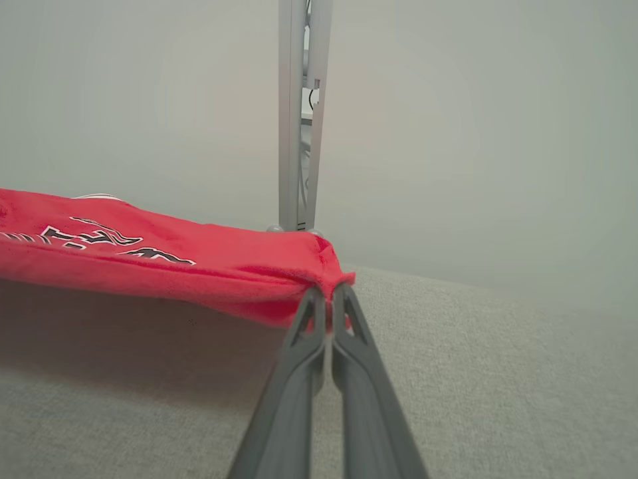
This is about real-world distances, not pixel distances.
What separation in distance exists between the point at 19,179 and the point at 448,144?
903mm

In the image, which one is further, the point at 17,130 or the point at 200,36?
the point at 17,130

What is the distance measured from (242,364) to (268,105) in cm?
46.7

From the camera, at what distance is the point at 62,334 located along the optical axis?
0.20 meters

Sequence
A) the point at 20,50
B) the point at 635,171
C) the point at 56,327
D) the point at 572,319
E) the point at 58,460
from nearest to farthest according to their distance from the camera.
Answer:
1. the point at 58,460
2. the point at 56,327
3. the point at 572,319
4. the point at 635,171
5. the point at 20,50

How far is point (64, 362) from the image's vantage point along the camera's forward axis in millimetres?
185

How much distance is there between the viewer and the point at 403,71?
1.614 ft

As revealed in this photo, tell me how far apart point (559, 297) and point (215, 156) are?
26.82 inches

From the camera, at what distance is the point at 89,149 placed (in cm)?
66.6

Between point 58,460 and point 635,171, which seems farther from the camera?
point 635,171

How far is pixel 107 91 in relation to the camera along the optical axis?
60.3cm

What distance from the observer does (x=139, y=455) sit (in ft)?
0.47

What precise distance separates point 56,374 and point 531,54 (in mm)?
597

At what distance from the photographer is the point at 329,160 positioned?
58.1 centimetres

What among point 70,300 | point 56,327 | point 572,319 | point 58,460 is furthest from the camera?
point 572,319

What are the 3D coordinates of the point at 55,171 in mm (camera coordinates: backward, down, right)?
(-711, -143, -561)

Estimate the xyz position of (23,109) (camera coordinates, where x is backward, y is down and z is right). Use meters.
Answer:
(-0.656, -0.256, -0.580)

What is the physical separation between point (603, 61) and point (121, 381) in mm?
623

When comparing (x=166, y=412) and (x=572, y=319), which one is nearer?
(x=166, y=412)

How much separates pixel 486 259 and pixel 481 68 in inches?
12.18

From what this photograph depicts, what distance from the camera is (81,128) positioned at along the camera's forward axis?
2.129 ft

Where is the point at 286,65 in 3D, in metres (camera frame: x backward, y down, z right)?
(-0.525, -0.265, -0.050)

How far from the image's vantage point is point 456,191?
548 mm
